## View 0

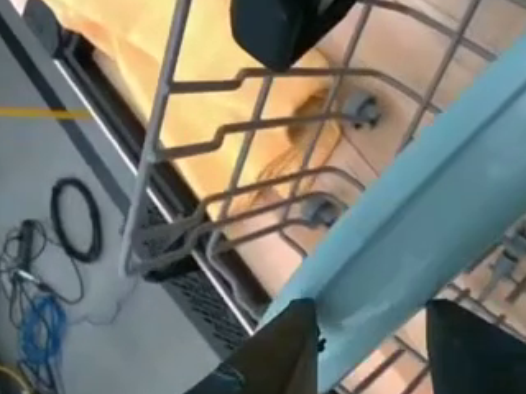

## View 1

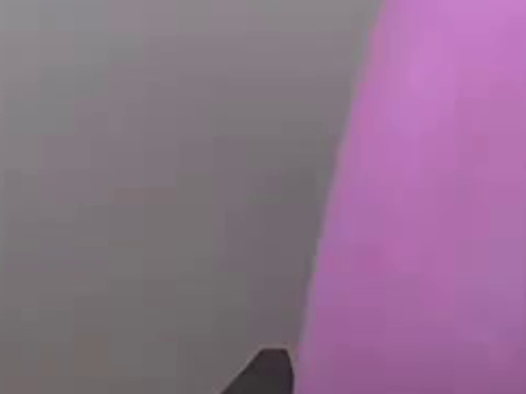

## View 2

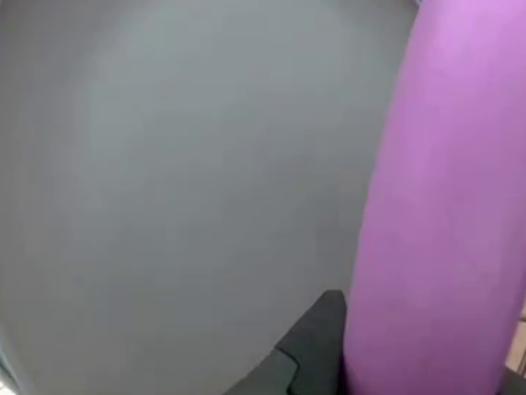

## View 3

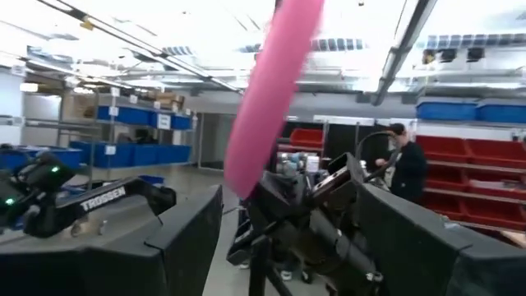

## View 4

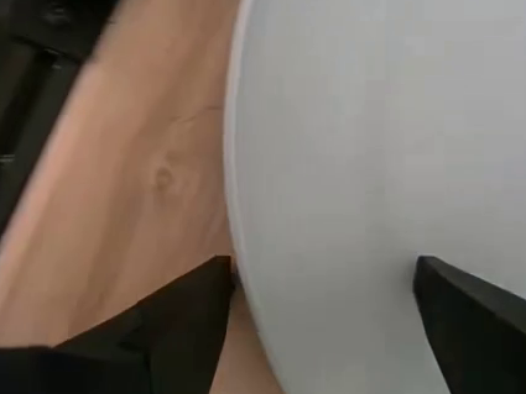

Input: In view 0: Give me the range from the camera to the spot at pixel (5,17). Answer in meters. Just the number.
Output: 2.3
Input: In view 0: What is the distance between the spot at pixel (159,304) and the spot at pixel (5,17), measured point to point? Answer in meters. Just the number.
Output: 1.3
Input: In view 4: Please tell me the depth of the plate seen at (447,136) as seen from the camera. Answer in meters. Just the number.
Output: 0.1
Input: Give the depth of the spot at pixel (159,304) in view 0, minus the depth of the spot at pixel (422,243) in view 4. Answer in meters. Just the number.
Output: 1.7
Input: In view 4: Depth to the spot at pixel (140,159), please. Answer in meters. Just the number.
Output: 0.1
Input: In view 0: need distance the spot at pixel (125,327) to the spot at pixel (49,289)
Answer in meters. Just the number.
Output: 0.5
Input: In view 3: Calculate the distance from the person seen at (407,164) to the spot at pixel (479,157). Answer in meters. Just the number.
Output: 1.0
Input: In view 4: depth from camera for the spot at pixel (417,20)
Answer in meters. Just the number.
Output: 0.1
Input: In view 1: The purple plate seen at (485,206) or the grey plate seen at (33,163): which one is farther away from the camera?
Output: grey plate
